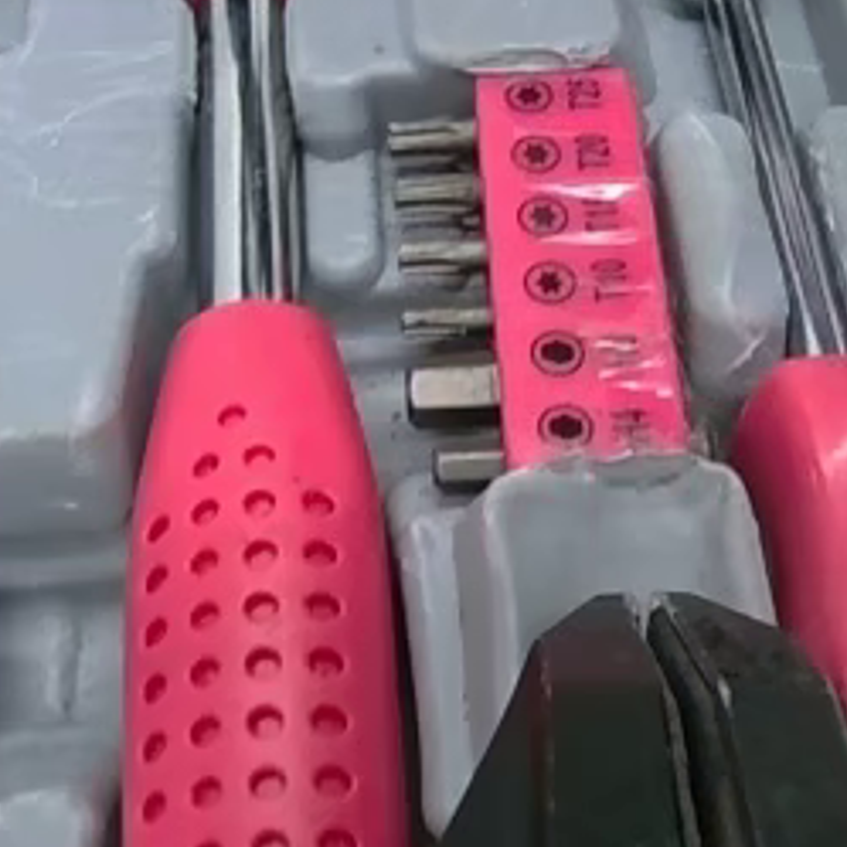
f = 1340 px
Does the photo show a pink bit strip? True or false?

true

